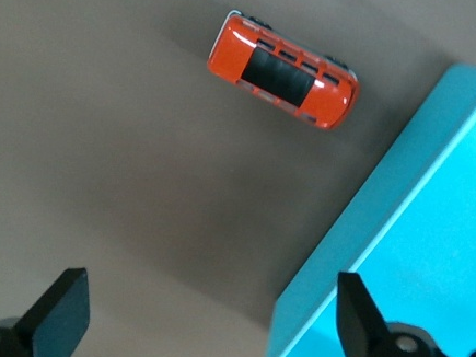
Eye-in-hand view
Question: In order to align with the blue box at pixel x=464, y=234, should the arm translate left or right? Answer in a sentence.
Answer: To grasp the blue box at pixel x=464, y=234, the jaws have to slide right.

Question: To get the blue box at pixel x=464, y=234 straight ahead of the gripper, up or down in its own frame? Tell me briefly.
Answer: Shift down.

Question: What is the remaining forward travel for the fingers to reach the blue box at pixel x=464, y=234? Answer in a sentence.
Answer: Ignoring sideways offset, the blue box at pixel x=464, y=234 is ahead of the fingertips along the tool axis by 0.22 m.

